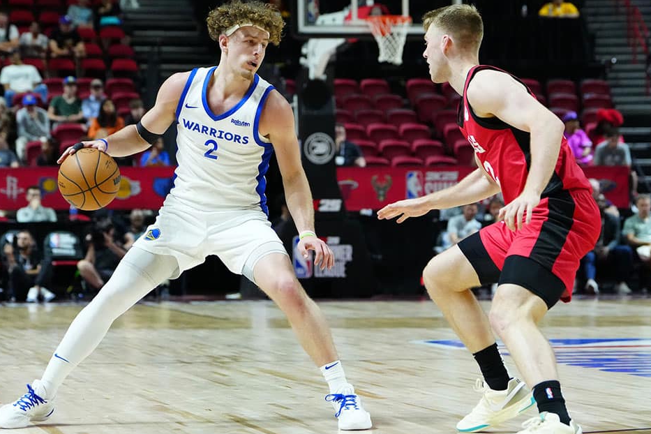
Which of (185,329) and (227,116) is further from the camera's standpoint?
(185,329)

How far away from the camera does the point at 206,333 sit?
9614 mm

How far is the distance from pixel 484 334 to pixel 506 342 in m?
0.54

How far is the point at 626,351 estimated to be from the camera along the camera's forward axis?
322 inches

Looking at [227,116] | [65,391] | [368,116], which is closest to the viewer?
[227,116]

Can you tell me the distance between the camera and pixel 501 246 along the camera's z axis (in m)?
4.73

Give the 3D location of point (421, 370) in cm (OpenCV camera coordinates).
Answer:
(59, 95, 699)

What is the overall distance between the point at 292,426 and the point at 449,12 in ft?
6.18

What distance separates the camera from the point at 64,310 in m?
12.2

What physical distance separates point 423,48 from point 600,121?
3.49 m

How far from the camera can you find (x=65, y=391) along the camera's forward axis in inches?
236

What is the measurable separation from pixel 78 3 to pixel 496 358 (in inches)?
617

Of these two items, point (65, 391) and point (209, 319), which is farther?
point (209, 319)

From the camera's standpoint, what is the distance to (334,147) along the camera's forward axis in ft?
44.5

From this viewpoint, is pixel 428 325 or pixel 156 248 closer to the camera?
pixel 156 248

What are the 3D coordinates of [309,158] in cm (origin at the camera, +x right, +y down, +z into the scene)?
(-19, -70, 1350)

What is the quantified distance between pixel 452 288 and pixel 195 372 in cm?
248

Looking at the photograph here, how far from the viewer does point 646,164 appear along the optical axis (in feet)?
59.1

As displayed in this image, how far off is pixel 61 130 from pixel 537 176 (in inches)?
482

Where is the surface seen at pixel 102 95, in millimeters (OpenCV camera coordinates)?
(-3252, -1763, 16428)

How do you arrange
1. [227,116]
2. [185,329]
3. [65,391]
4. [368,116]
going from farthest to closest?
1. [368,116]
2. [185,329]
3. [65,391]
4. [227,116]

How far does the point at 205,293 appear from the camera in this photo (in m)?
15.1

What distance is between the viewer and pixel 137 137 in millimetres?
5229
